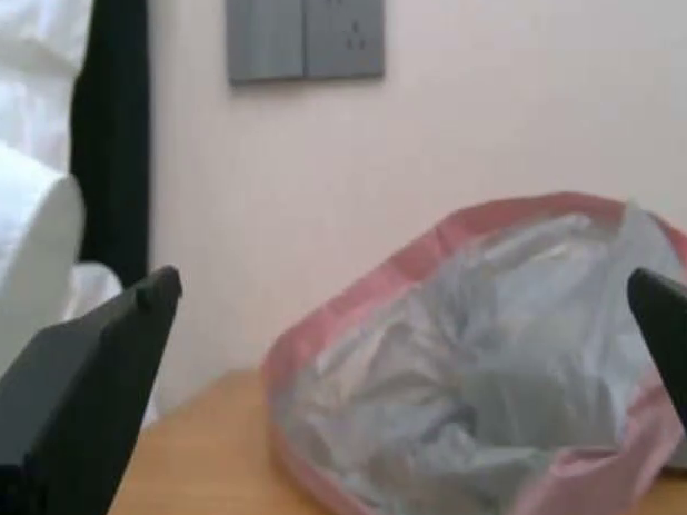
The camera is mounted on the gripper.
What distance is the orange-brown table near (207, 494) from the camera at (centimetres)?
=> 29.0
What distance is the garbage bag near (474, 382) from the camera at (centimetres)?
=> 26.7
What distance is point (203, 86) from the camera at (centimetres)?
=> 59.6
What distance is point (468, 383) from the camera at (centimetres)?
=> 27.0
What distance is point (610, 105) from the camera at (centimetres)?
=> 54.1
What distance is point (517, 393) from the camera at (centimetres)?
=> 23.9
